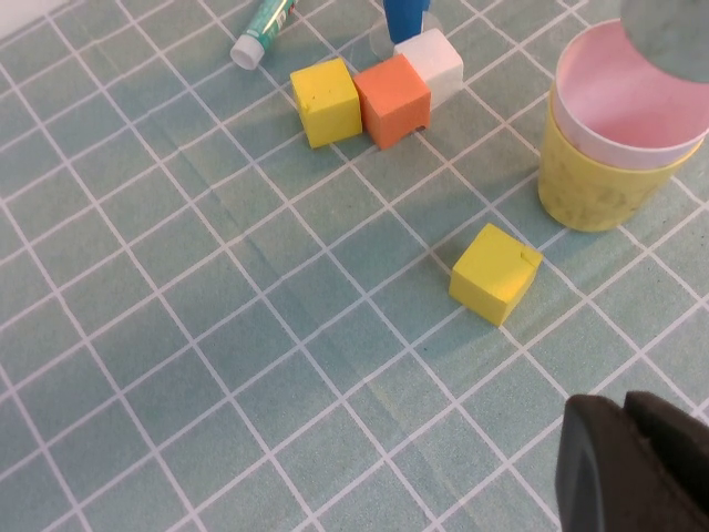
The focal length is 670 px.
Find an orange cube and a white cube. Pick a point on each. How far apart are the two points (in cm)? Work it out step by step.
Orange cube: pixel (394, 96), depth ≈ 40.8 cm
White cube: pixel (429, 52), depth ≈ 42.9 cm
Offset in the image plane ≈ 4.1 cm
Depth offset = 42.9 - 40.8 = 2.1 cm
Total distance = sqrt(offset in the image plane^2 + depth offset^2) = sqrt(4.1^2 + 2.1^2) = 4.6 cm
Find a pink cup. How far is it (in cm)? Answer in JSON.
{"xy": [634, 116], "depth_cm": 33.4}
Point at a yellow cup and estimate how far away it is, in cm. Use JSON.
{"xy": [589, 196], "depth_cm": 34.3}
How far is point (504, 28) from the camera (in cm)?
47.3
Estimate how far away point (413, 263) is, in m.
0.402
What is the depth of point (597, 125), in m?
0.334
